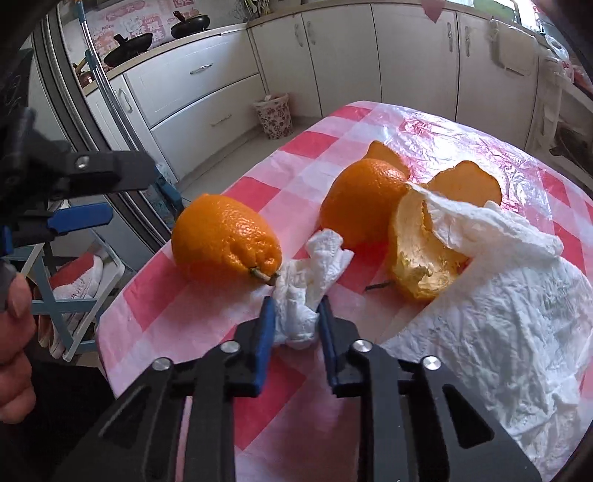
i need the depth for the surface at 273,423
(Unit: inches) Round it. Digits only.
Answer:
4
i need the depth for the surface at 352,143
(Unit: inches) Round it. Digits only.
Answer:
9
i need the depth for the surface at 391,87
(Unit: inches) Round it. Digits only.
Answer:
31
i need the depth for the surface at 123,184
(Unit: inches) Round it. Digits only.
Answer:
3
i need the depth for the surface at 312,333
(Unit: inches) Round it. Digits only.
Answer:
4
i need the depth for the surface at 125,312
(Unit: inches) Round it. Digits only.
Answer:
6
